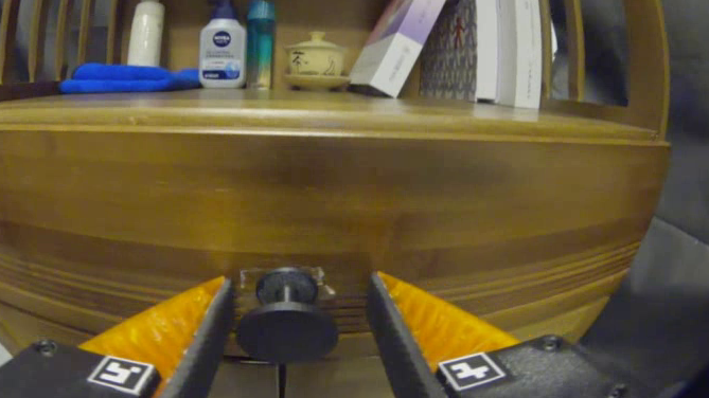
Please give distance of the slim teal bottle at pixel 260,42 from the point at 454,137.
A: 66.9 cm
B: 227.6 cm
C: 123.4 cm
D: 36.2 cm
D: 36.2 cm

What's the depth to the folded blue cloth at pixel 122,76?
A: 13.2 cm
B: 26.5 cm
B: 26.5 cm

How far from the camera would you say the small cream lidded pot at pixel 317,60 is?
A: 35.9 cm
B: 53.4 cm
A: 35.9 cm

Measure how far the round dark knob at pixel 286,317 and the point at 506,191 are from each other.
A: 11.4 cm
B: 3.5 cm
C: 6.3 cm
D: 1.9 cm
A: 11.4 cm

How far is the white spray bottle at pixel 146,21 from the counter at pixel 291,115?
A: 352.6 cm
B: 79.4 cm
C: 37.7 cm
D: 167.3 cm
C: 37.7 cm

